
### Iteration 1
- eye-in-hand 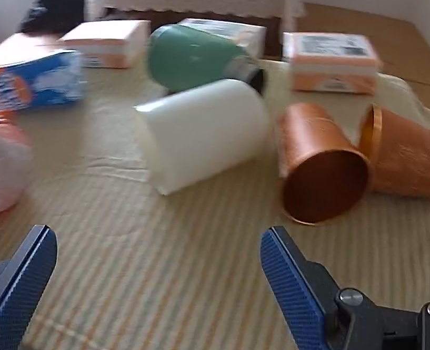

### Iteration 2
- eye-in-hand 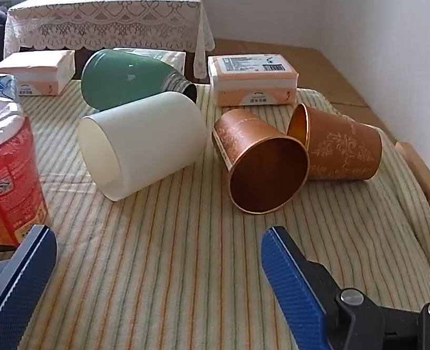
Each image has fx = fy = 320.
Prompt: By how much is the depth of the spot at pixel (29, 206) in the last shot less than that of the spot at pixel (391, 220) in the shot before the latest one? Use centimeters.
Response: 3.6

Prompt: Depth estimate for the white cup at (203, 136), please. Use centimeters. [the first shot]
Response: 23.7

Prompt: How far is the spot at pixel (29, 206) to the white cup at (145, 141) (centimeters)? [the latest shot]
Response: 10.3

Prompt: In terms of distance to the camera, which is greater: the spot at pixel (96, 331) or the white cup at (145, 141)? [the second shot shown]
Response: white cup at (145, 141)

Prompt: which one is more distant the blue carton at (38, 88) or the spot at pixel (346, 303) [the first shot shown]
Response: blue carton at (38, 88)

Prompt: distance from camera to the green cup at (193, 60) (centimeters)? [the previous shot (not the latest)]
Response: 30.5

